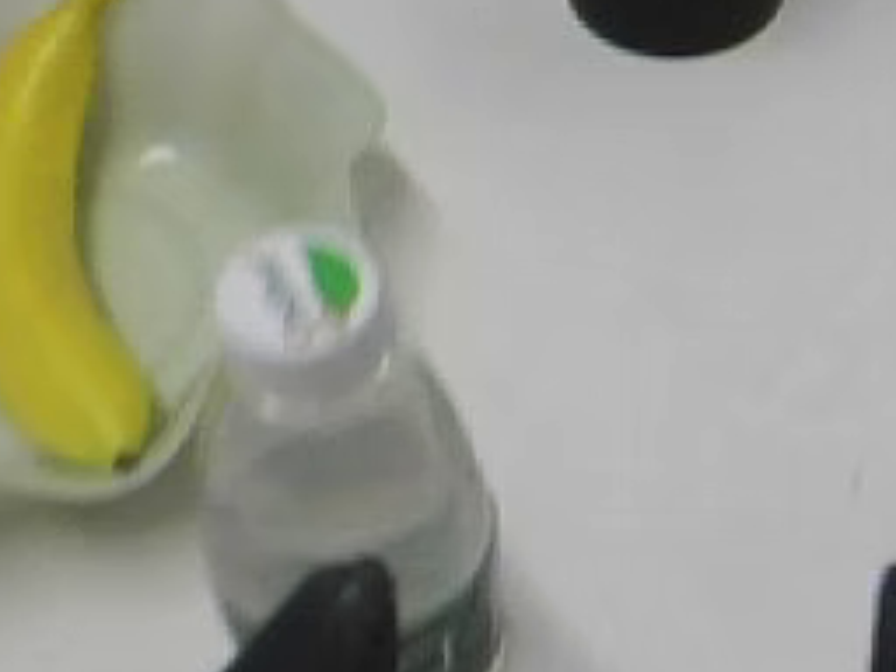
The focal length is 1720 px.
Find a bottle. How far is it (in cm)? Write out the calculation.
Position in the image: (344, 463)
Opposite edges: (206, 506), (485, 488)
Apparent size = √((485 - 206)² + (506 - 488)²) = 280 px
Real size ≈ 5.8 cm
Distance from the camera = focal length · real size / apparent size = 1720 · 5.8 / 280 = 35.6 cm
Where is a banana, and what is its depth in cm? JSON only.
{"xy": [71, 386], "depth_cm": 44.6}
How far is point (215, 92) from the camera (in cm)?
54.7
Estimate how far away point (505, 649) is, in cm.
44.9
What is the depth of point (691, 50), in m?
0.58
